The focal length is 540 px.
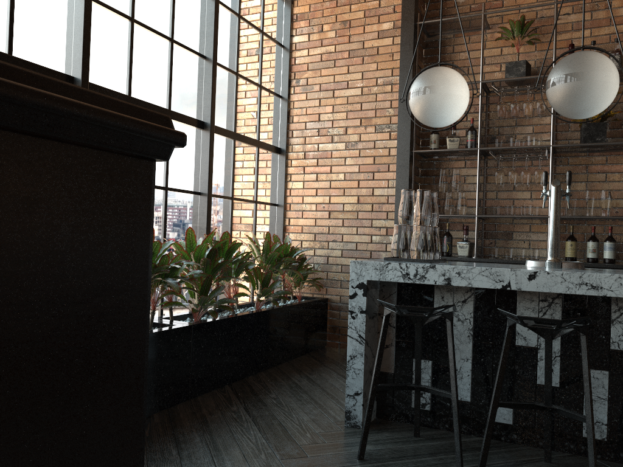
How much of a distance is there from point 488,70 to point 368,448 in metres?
3.66

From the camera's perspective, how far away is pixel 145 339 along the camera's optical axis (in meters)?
0.67

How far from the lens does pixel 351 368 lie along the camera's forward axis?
2912 mm

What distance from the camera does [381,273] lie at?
2851mm

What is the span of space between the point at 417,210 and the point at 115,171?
2611 millimetres

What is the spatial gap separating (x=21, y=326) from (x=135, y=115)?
10.3 inches

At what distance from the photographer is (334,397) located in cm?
344

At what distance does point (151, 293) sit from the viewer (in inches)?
126

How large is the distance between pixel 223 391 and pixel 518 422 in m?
1.78

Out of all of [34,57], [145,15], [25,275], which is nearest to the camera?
[25,275]

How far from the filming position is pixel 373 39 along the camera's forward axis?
4.98 m

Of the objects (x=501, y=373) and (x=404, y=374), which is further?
(x=404, y=374)

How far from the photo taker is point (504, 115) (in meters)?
4.53

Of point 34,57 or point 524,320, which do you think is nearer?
point 524,320

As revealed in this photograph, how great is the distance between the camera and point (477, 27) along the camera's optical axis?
16.1ft

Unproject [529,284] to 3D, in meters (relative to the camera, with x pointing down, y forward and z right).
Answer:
(0.24, 2.53, 1.02)

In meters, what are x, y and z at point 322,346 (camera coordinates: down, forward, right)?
(1.05, 5.00, 0.10)

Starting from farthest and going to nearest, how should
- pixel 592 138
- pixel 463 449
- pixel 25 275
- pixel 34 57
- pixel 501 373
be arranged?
pixel 592 138, pixel 34 57, pixel 463 449, pixel 501 373, pixel 25 275

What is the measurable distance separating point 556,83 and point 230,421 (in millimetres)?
2448

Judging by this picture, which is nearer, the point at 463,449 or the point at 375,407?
the point at 463,449

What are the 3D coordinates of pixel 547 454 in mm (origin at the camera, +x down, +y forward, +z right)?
(1032, 2519, 1101)

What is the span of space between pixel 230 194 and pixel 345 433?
96.1 inches

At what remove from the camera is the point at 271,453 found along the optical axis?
8.24 feet
